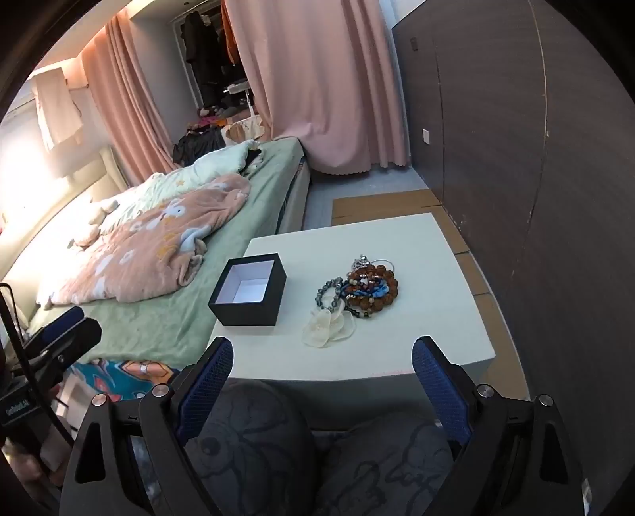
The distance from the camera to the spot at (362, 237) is 19.9 inches.
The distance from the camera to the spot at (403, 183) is 63.0 inches.
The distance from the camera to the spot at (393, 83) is 49.5 inches.
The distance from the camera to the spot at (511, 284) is 26.0 inches.
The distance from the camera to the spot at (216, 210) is 29.6 inches.
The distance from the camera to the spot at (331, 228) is 22.0 inches.
